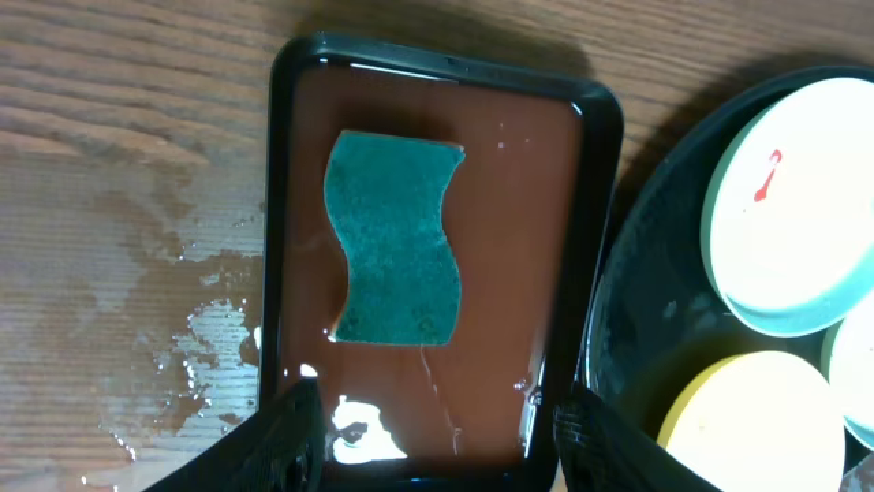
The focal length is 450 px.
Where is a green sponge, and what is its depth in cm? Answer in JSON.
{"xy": [389, 171], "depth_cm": 23.4}
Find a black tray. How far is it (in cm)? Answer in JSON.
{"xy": [342, 49], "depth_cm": 22.6}
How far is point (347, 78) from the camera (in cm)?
24.0
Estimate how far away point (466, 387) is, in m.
0.301
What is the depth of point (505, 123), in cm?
26.7
